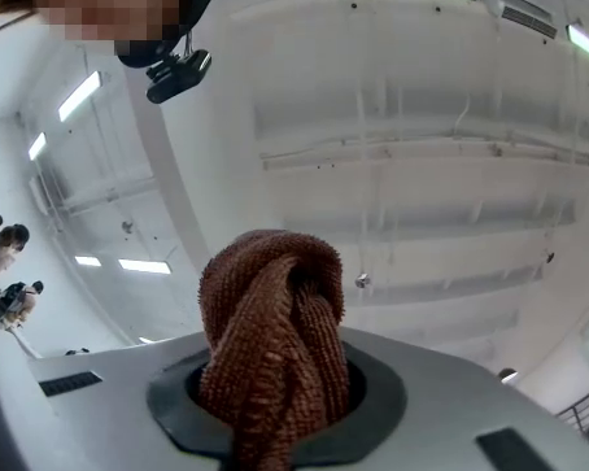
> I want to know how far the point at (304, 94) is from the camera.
188 centimetres
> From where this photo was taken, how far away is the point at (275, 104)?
197 centimetres
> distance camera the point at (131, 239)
358 centimetres
